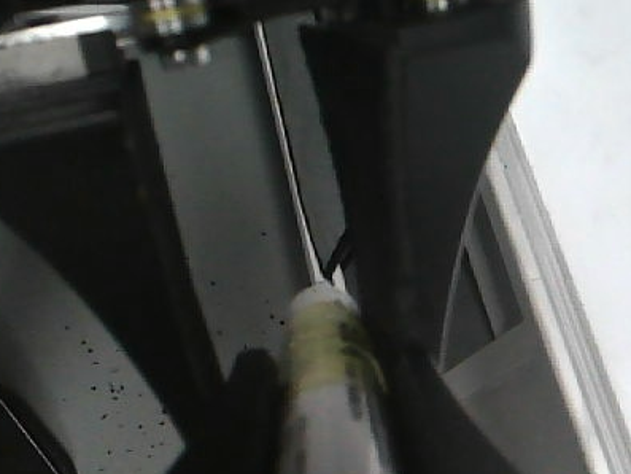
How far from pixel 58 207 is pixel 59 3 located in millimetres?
25

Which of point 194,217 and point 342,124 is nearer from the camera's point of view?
point 342,124

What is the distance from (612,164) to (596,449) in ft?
0.37

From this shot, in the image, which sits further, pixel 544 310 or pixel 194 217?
pixel 194 217

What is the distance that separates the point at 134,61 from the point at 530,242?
260 mm

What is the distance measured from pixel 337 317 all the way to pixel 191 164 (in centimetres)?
116.5

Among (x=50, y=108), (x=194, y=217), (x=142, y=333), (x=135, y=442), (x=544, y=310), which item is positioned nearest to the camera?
(x=50, y=108)

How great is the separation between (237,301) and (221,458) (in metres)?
1.11

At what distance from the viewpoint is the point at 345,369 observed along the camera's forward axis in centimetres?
10.7

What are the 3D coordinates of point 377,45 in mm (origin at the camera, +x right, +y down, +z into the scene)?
(8, -24, 98)

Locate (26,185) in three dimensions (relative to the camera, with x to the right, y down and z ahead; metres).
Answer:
(-0.032, -0.006, 0.088)

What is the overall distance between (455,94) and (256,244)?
1.14 metres

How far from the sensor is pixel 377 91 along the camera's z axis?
102 mm

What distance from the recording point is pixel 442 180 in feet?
0.35

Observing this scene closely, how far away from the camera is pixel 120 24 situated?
97 millimetres

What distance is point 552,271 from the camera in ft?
1.04

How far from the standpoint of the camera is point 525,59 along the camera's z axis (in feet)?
0.32

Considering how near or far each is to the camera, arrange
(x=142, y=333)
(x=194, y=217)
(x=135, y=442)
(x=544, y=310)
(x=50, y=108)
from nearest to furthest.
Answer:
(x=50, y=108), (x=142, y=333), (x=544, y=310), (x=135, y=442), (x=194, y=217)

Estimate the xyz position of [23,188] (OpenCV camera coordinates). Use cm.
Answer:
(-3.3, -0.5, 8.8)

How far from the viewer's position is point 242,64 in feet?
4.48

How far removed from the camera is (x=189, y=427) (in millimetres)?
113

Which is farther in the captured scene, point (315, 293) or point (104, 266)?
point (315, 293)

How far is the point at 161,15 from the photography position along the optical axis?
0.10m
